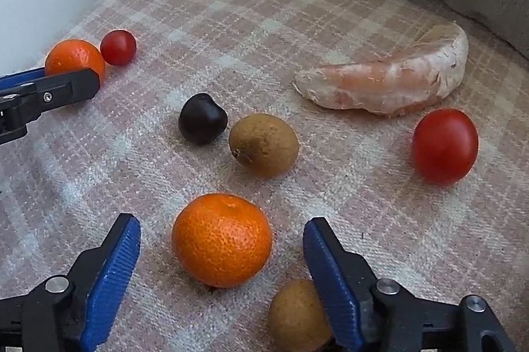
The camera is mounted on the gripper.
[request] Sweeping the dark plum farther from the peeled citrus segment: fingers go on which side of the dark plum, right or left, in the camera view? Format: JSON
[reply] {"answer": "right"}
[request] If the smaller mandarin at [222, 247] were mistakenly moved to exactly where the peeled citrus segment is, would it shift to the right or left? Format: JSON
[reply] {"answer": "right"}
[request] In a left-right flipped copy of this picture, which side would the red tomato at [444, 144] be on relative to the dark plum, left or right? Format: JSON
[reply] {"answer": "left"}
[request] If you removed whichever of the red tomato at [444, 144] or the smaller mandarin at [222, 247] is further right in the image, which would remain? Format: JSON
[reply] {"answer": "the smaller mandarin"}
